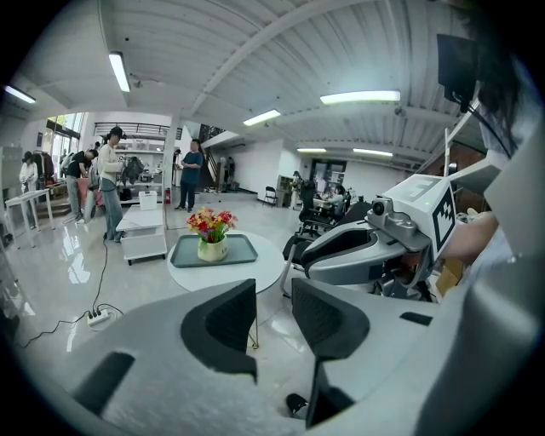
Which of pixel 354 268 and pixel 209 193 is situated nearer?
pixel 354 268

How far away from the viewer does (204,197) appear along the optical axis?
3.996 metres

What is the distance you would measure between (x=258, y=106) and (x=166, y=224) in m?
3.427

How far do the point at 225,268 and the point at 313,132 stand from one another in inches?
179.13

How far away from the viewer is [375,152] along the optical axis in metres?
3.112

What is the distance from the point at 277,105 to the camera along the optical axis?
2.526 meters

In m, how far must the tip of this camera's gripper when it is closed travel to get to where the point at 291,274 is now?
1.467

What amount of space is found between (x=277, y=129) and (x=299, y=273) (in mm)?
4216

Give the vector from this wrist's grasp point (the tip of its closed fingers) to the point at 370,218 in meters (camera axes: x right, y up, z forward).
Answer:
(0.133, 0.051, 0.052)

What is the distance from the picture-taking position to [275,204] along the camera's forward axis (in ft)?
16.509

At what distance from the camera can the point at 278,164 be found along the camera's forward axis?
4.689 meters

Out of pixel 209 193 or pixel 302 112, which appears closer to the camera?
pixel 302 112

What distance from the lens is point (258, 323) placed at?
820mm

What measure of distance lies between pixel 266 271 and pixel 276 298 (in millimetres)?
844

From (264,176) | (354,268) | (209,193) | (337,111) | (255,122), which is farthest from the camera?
(264,176)

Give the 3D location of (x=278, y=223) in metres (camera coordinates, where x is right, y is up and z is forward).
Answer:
(0.146, -0.171, 3.222)

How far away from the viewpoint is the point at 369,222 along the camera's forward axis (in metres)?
0.163

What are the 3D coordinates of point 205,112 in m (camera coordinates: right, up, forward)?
(-1.972, 3.049, 2.899)

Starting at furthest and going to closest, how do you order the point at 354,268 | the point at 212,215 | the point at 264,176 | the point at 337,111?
1. the point at 264,176
2. the point at 337,111
3. the point at 212,215
4. the point at 354,268

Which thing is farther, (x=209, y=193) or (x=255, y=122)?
(x=209, y=193)

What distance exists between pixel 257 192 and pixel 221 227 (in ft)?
16.747

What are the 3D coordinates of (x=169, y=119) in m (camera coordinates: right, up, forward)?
(-3.206, 3.002, 2.736)

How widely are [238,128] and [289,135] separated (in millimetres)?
1873

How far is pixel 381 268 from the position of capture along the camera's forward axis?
0.099 metres

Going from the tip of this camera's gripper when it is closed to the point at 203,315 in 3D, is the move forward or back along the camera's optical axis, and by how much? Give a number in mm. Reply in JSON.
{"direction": "back", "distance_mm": 58}

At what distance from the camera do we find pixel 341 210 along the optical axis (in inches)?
111.98

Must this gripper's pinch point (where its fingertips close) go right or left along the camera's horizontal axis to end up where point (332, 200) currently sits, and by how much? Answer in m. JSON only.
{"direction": "right", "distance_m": 1.444}
